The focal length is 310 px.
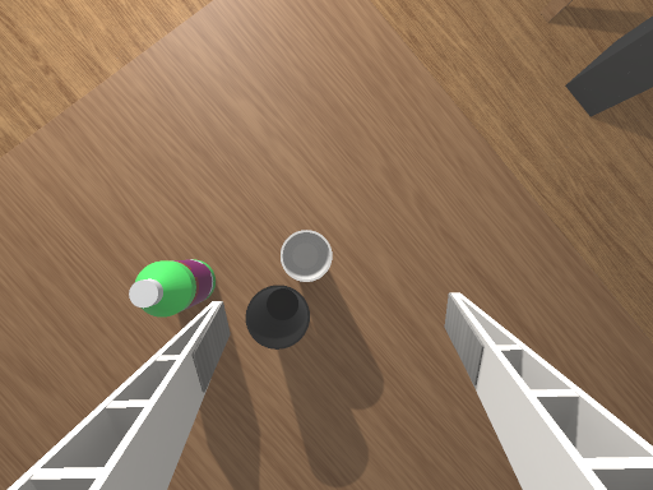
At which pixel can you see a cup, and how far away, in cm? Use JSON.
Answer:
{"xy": [306, 255], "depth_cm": 50.8}

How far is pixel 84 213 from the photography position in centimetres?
48.6

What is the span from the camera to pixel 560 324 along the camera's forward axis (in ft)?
1.78

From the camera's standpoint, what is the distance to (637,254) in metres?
1.42

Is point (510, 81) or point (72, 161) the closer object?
point (72, 161)

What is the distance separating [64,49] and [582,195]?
7.419 ft

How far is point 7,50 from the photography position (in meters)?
1.23

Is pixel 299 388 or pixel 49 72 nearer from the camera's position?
pixel 299 388

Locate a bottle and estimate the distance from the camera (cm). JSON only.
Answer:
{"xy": [172, 286], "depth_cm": 36.7}

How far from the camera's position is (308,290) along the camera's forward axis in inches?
20.08

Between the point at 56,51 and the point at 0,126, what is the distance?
0.36 metres

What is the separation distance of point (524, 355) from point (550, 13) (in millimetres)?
1919

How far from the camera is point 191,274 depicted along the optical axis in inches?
15.78

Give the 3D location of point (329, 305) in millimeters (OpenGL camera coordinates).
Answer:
(5, -99, -512)

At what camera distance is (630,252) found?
4.659 feet

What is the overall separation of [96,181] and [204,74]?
0.787ft

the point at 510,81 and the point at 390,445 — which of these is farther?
the point at 510,81

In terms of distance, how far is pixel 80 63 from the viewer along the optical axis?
1.25 m

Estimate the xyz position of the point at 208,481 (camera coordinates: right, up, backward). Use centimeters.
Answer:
(-18.3, -36.7, -48.8)
